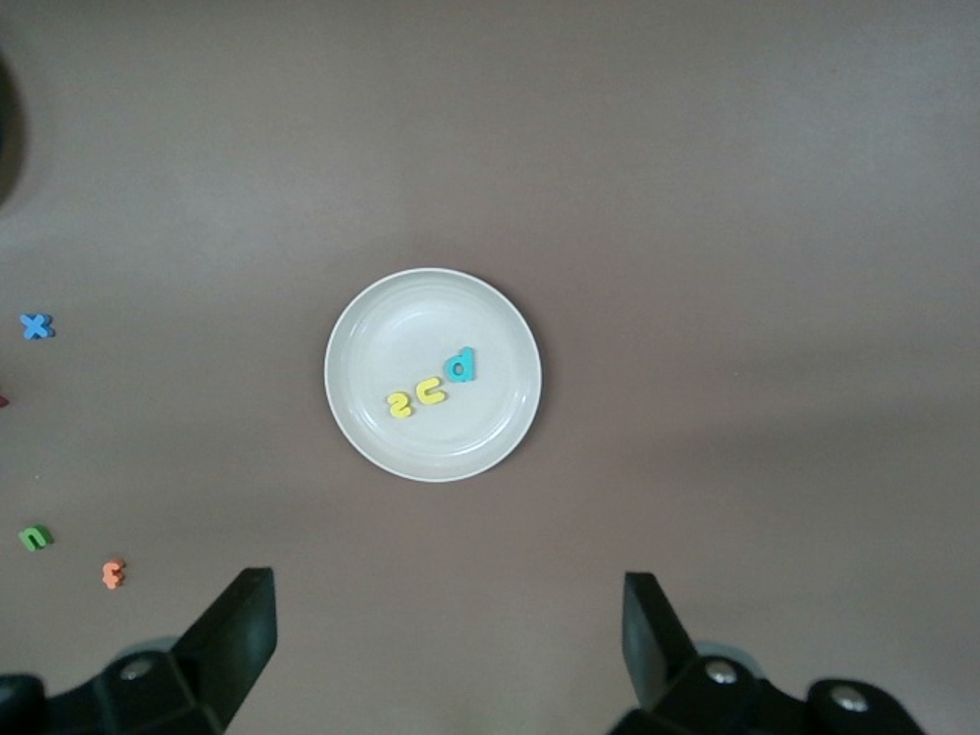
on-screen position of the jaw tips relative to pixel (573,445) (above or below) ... below
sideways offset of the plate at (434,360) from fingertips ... 1.6 in left
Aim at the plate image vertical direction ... up
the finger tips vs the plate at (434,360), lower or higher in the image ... lower
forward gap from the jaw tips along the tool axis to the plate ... 15.7 in
